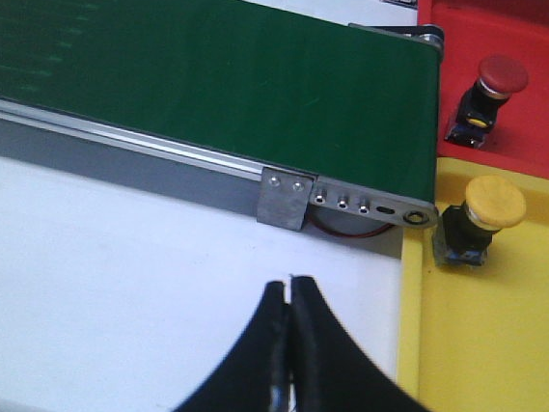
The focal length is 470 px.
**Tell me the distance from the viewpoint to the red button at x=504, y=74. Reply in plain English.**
Measured from the camera, the red button at x=504, y=74 is 361 mm away.

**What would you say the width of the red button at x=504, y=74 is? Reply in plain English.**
The width across the red button at x=504, y=74 works out to 37 mm.

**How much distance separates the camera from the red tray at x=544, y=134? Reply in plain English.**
From where the picture was taken, the red tray at x=544, y=134 is about 439 mm away.

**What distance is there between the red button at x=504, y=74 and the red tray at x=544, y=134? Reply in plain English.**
Between the red button at x=504, y=74 and the red tray at x=544, y=134, the distance is 112 mm.

